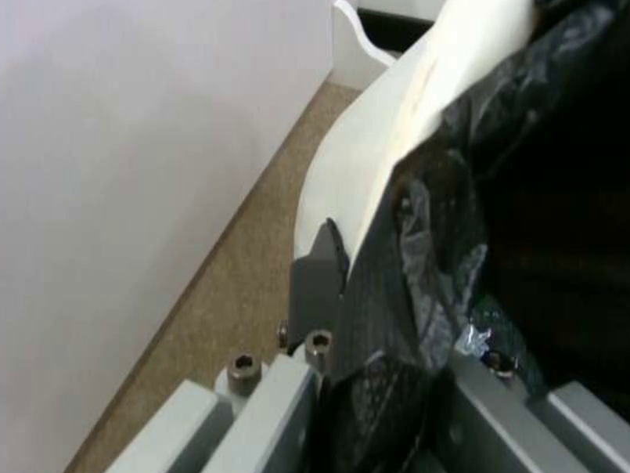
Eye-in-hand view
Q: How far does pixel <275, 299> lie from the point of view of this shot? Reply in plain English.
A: The camera sees pixel <275, 299> at a depth of 461 mm.
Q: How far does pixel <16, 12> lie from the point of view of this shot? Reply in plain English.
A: The camera sees pixel <16, 12> at a depth of 235 mm.
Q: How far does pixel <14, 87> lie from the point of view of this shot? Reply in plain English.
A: The camera sees pixel <14, 87> at a depth of 242 mm.
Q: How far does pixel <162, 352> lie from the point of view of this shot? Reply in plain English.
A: The camera sees pixel <162, 352> at a depth of 427 mm.
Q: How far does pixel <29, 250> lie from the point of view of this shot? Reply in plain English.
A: The camera sees pixel <29, 250> at a depth of 271 mm.
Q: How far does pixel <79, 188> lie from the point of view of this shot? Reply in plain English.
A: The camera sees pixel <79, 188> at a depth of 297 mm.
